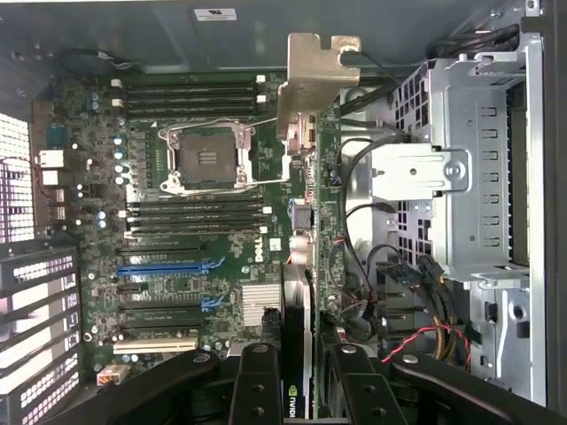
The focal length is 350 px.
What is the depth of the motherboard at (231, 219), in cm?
36.5
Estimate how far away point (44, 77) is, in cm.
31.4
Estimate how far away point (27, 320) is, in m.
0.292
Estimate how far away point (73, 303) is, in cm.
36.0
